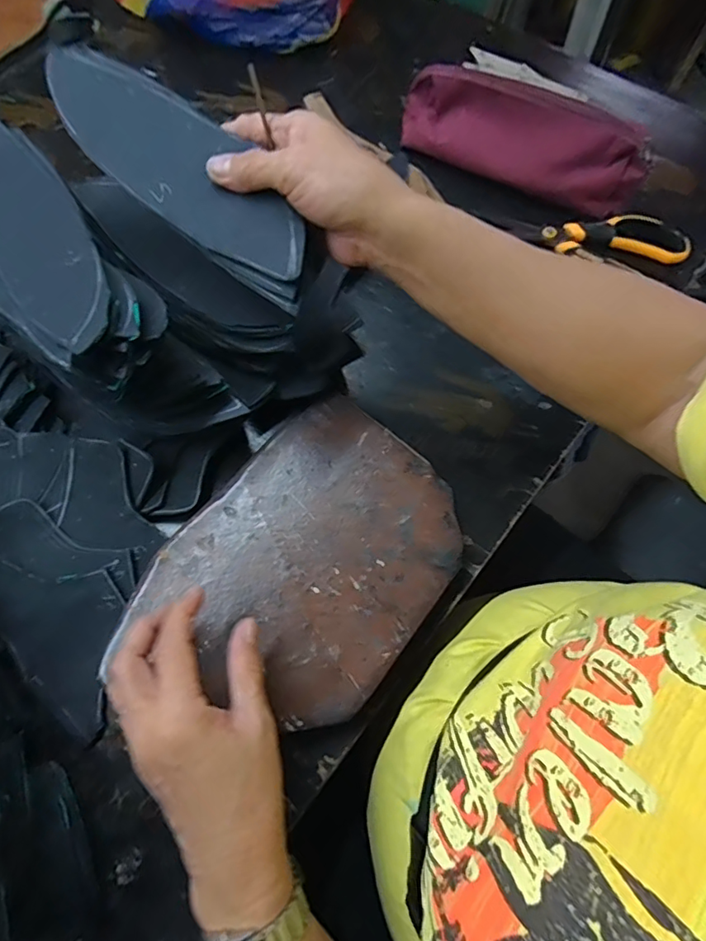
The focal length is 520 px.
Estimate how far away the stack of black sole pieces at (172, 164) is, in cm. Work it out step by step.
Edges: (47, 56), (304, 260)
Physical span ≈ 21.0 cm
Span in the image = √((304 − 47)² + (260 − 56)²) = 328 px
Depth = focal length × physical span / span in the image = 520 × 21.0 / 328 = 33.3 cm
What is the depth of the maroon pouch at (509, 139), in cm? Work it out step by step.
Edges: (407, 92), (645, 179)
Physical span ≈ 24.0 cm
Span in the image = √((645 − 407)² + (179 − 92)²) = 253 px
Depth = focal length × physical span / span in the image = 520 × 24.0 / 253 = 49.3 cm
